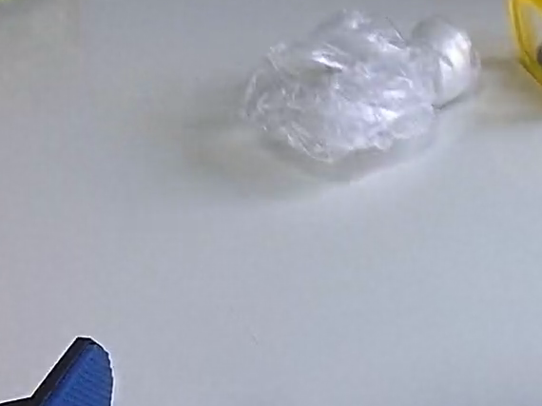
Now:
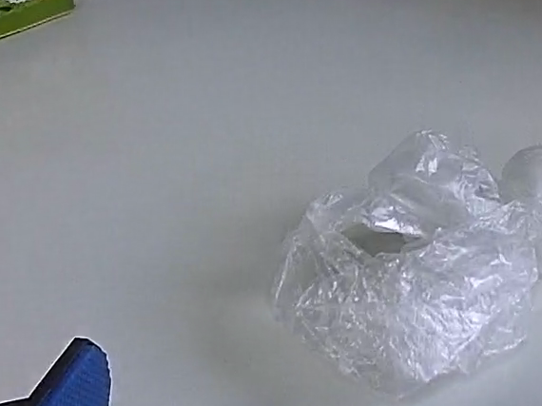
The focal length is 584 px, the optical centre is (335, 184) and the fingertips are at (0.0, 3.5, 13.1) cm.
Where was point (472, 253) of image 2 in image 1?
[383, 75]
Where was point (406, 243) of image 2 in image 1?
[335, 71]
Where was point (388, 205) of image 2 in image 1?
[322, 50]
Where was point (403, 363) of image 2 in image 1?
[334, 138]
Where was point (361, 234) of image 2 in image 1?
[302, 60]
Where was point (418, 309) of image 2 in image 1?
[343, 106]
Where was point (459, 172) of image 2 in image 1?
[374, 30]
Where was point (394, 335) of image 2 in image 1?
[326, 120]
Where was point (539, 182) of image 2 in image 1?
[435, 36]
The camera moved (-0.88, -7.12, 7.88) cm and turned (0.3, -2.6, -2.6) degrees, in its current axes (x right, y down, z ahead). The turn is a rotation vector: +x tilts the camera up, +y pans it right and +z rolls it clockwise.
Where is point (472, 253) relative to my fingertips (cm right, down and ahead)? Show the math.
Match in image 1: (383, 75)
Lens distortion: small
Without the rotation = (383, 75) rotated by (-0.3, 2.6, 2.6) degrees = (415, 81)
Shift in y = 81 - 253 = -172 px
Pixels from centre = 81 - 184 = -103 px
Depth = (focal length · move down - pixels from centre · move ahead) / shift = (584 · (-7.12) - (-103) · 7.88) / (-172) = (-4158.08 - (-811.64)) / (-172) = -3346.44 / (-172) = 19.5 cm
Right of the camera = (x - centre x) · depth / focal length = (472 - 335) · 19.5 / 584 = 4.6 cm
Down from the camera = (y - centre y) · depth / focal length = (253 - 184) · 19.5 / 584 = 2.3 cm
Offset = (right, down, depth) - fingertips = (4.6, 2.3, 19.5) - (0.0, 3.5, 13.1) = (4.6, -1.2, 6.4) cm
Between the fingers? no
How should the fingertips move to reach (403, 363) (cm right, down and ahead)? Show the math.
Match in image 1: (334, 138)
Lens distortion: small
Without the rotation = (334, 138) rotated by (-0.3, 2.6, 2.6) degrees = (363, 142)
Shift in y = 142 - 363 = -221 px
Pixels from centre = 142 - 184 = -42 px
Depth = (focal length · move down - pixels from centre · move ahead) / shift = (584 · (-7.12) - (-42) · 7.88) / (-221) = (-4158.08 - (-330.96)) / (-221) = -3827.12 / (-221) = 17.3 cm
Right of the camera ≈ 2.1 cm
Down from the camera ≈ 5.5 cm
Offset = (right, down, depth) - fingertips = (2.1, 5.5, 17.3) - (0.0, 3.5, 13.1) = (2.1, 2.0, 4.2) cm
Between the fingers? no
